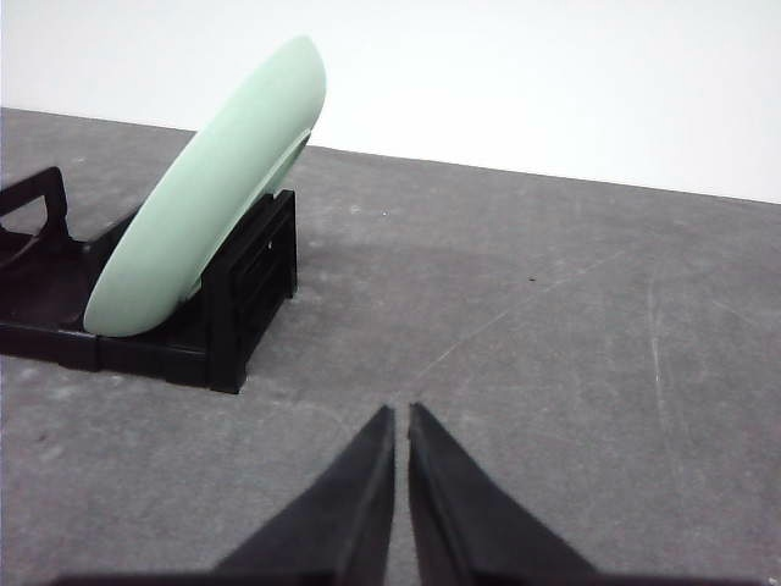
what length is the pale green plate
roughly 175 mm
